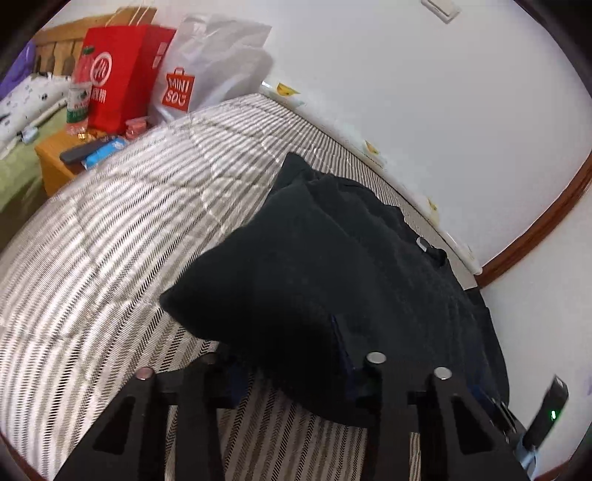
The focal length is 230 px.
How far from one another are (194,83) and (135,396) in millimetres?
512

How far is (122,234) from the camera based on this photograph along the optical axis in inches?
4.44

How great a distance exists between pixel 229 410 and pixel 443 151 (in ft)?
2.207

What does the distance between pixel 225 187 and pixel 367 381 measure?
17.9 cm

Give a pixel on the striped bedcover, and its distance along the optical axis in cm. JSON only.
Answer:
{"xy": [110, 229], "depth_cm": 10.9}

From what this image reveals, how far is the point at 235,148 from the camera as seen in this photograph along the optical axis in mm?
233

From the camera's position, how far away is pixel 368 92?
1.368ft

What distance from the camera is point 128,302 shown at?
0.097 meters

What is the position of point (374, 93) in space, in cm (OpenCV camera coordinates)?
(19.1, -38.5, 41.6)

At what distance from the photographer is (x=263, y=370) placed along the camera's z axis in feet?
0.382

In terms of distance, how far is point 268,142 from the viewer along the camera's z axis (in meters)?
0.285

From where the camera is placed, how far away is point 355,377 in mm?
75

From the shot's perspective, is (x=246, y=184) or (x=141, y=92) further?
(x=141, y=92)

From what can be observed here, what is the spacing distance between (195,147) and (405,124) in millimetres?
503

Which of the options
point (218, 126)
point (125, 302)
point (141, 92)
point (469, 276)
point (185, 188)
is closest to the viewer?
point (125, 302)

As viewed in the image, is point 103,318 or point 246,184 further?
point 246,184

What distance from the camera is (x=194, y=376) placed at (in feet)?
0.225

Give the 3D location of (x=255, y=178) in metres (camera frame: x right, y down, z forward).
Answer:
(-0.038, -0.077, 0.219)
